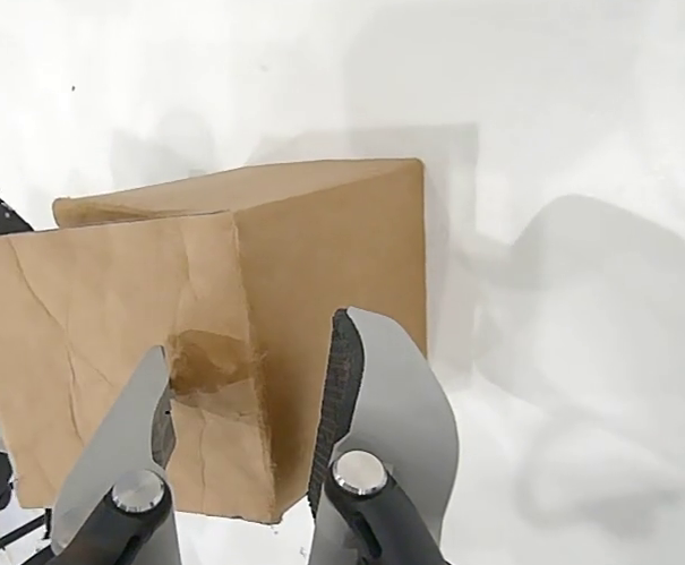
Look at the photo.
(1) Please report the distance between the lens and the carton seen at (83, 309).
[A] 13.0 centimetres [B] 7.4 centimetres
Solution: A
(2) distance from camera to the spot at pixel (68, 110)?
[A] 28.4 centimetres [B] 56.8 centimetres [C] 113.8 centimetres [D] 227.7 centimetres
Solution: A
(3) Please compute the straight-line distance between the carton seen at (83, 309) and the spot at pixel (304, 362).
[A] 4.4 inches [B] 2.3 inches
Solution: B
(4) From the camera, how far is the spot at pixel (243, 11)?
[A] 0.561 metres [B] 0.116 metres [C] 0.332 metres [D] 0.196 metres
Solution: D
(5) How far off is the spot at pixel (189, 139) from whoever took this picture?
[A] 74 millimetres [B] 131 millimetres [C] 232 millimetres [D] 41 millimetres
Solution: C
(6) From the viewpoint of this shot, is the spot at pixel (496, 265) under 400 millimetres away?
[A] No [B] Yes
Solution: B
